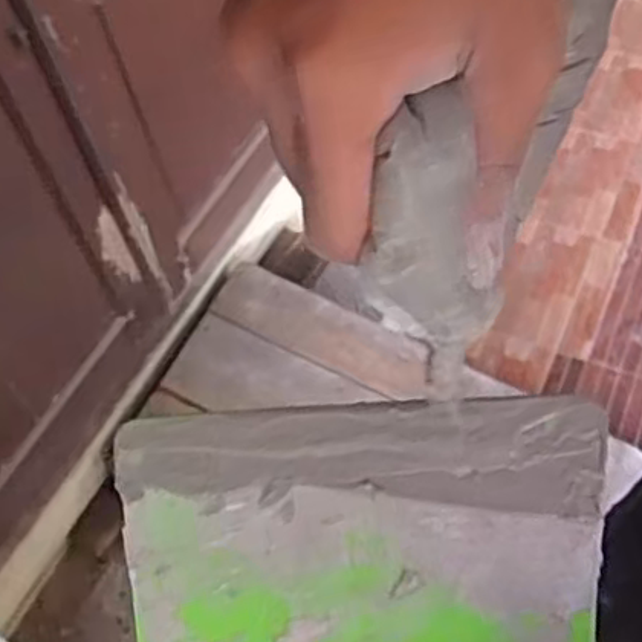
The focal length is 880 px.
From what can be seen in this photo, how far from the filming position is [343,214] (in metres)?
0.201

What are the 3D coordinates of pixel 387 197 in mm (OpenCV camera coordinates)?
(15, -27, 190)

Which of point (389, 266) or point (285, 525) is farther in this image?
point (285, 525)

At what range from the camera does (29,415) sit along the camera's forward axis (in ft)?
5.510

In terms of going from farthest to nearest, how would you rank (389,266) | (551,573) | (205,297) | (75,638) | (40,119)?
(205,297) → (75,638) → (40,119) → (551,573) → (389,266)

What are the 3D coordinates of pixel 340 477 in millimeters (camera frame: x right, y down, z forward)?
(5, 40, 237)

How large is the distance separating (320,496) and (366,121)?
0.100m

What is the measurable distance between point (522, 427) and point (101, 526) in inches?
65.62

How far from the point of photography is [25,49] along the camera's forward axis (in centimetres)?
137.8

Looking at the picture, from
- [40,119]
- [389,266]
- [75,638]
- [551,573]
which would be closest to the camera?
[389,266]

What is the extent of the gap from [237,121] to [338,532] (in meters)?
1.822

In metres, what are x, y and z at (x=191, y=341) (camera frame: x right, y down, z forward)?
(-0.275, 0.039, 1.919)

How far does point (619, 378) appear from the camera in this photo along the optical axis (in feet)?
6.962

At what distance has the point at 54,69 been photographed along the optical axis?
4.778 ft

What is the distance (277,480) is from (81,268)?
60.84 inches

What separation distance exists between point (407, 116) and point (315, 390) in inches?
67.21

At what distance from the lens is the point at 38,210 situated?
160.2 centimetres

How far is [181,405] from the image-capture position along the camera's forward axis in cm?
183.2

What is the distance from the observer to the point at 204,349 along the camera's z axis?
6.275ft

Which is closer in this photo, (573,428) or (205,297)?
(573,428)

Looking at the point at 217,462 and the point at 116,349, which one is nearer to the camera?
the point at 217,462

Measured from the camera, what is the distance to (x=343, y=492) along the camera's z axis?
235 mm

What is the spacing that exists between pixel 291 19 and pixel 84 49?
4.653 ft
